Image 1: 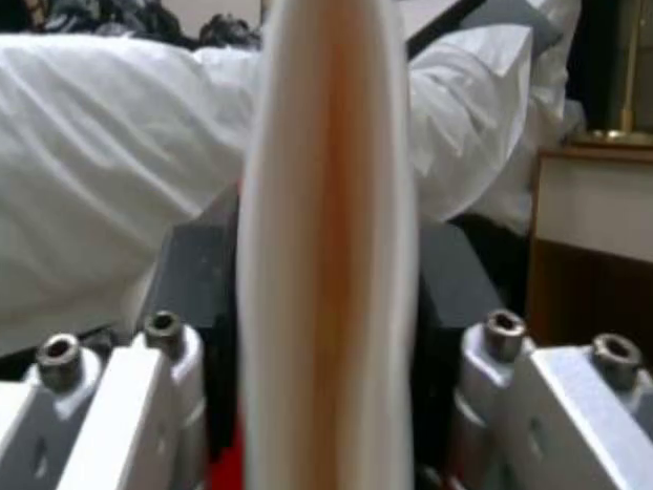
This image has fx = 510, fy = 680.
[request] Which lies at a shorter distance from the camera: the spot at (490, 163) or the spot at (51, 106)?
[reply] spot at (51, 106)
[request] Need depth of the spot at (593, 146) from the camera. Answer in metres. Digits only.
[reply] 1.142
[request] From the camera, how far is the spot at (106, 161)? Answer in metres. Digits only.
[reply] 0.570
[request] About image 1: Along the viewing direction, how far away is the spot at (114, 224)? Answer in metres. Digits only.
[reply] 0.586
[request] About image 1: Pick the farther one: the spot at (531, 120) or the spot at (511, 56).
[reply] spot at (531, 120)
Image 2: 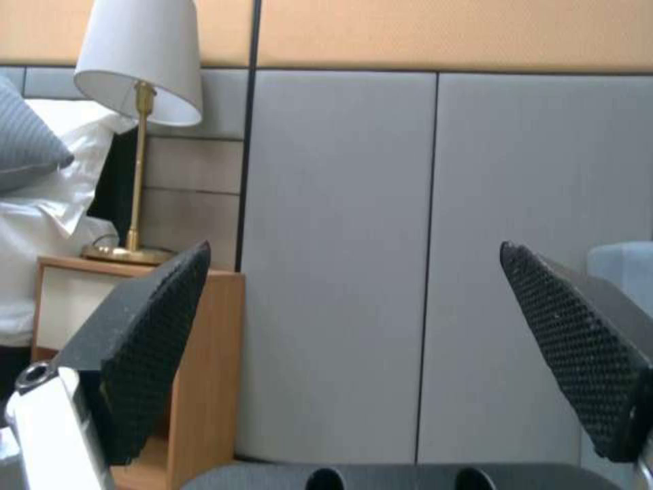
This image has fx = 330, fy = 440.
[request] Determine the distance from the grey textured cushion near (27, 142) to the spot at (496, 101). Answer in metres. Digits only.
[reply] 1.084
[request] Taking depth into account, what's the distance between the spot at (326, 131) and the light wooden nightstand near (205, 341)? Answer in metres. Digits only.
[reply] 0.515
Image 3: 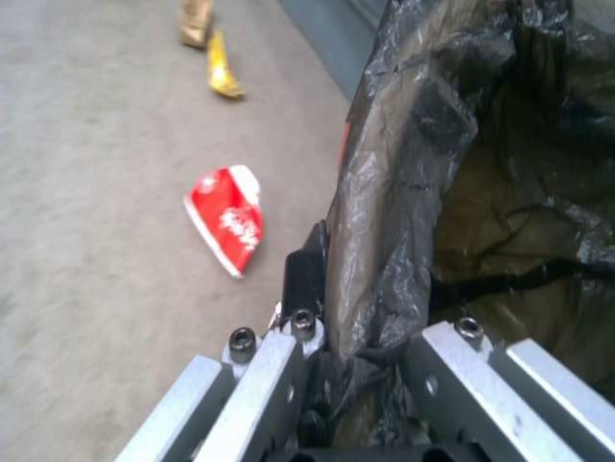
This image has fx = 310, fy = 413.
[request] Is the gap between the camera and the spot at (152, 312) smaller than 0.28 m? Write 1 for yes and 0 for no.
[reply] 0
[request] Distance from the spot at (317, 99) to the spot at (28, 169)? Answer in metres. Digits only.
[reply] 0.562
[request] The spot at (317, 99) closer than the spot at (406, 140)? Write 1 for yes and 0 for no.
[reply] 0
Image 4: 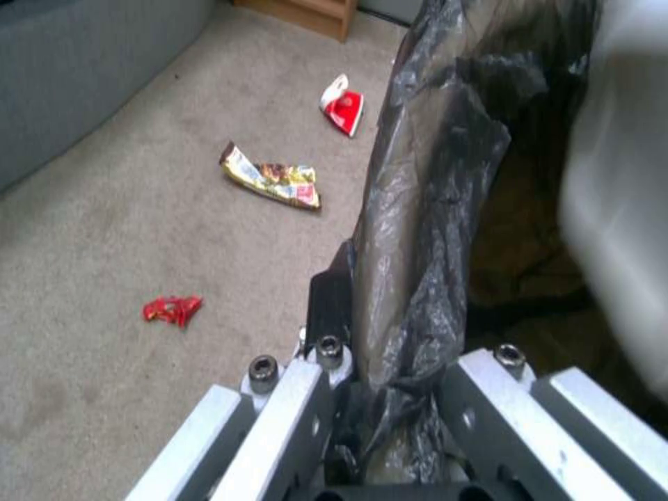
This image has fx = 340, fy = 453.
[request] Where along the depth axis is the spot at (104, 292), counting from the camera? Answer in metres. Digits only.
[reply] 0.463
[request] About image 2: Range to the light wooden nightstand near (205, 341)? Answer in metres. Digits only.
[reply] 0.772
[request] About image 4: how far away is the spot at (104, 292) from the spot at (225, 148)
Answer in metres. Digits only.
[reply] 0.326
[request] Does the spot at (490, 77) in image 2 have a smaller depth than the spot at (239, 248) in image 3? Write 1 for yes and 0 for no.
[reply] 0
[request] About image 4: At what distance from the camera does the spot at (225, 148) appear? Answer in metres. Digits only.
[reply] 0.701
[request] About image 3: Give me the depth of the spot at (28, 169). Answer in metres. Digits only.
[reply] 0.491
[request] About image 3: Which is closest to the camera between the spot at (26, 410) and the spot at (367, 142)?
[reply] spot at (367, 142)
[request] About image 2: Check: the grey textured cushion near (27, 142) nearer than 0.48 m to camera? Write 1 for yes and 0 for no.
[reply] 0
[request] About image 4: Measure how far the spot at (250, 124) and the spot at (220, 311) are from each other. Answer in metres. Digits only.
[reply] 0.391
